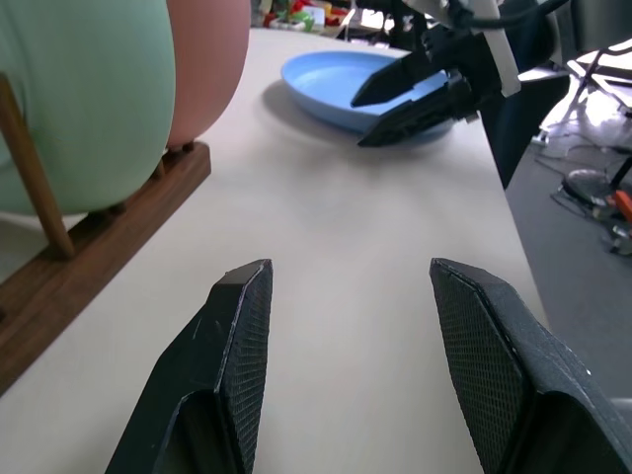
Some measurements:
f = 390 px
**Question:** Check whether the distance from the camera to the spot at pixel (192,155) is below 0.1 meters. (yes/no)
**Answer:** no

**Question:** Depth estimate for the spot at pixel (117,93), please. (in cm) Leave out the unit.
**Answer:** 13.3

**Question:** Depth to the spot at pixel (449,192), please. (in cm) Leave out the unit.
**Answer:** 28.9

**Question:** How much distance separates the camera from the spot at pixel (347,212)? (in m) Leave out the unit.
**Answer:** 0.254

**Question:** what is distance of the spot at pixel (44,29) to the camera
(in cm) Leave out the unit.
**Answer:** 11.6

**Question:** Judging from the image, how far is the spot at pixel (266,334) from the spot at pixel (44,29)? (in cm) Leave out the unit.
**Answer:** 11.3

